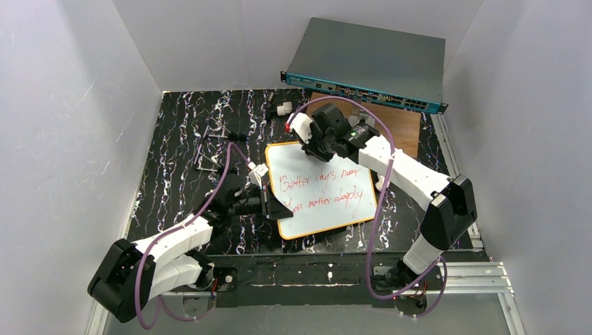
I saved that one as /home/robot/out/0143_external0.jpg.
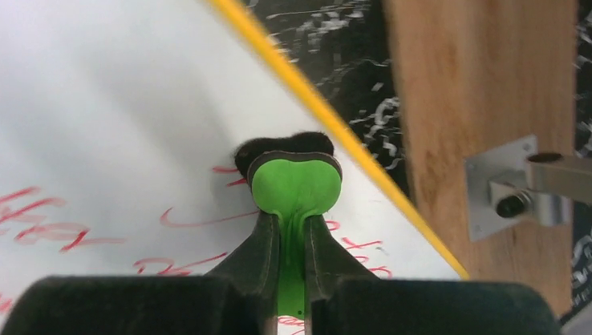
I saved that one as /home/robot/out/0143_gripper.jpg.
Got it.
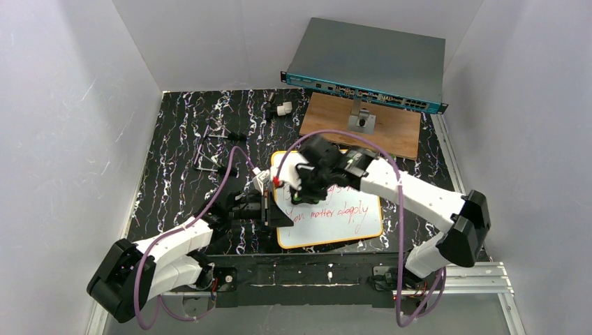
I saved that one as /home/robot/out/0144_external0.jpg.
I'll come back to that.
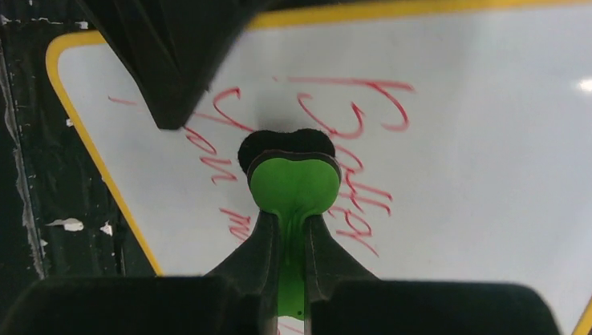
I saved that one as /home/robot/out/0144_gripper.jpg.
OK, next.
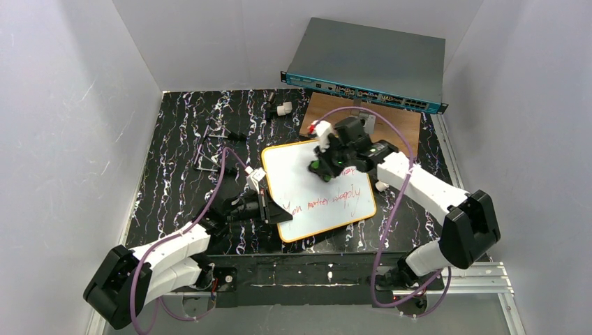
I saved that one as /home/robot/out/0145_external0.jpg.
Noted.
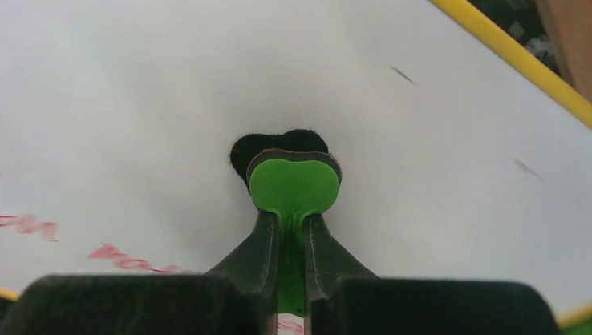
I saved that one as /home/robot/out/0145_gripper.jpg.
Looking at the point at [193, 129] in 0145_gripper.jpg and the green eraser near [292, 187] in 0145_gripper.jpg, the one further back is the point at [193, 129] in 0145_gripper.jpg.
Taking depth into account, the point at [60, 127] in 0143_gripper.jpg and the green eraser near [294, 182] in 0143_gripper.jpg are 3.3 inches apart.
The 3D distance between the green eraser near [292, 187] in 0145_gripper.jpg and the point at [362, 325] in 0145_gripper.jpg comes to 3.6 inches.
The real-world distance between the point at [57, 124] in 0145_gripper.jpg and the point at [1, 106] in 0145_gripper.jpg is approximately 0.8 inches.
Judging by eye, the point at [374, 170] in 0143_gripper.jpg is 6.1 inches from the camera.
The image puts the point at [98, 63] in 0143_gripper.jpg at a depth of 4.2 inches.
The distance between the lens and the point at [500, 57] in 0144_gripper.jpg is 5.1 inches.
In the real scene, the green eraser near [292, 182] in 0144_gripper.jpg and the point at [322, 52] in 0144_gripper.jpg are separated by 2.2 inches, point to point.
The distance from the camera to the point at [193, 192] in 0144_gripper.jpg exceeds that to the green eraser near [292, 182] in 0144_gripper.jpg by 3.2 inches.
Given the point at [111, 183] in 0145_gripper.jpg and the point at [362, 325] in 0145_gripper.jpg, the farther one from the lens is the point at [111, 183] in 0145_gripper.jpg.
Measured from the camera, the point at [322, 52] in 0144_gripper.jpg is 5.6 inches away.
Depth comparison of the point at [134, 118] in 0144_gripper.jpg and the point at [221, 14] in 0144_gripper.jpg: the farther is the point at [134, 118] in 0144_gripper.jpg.
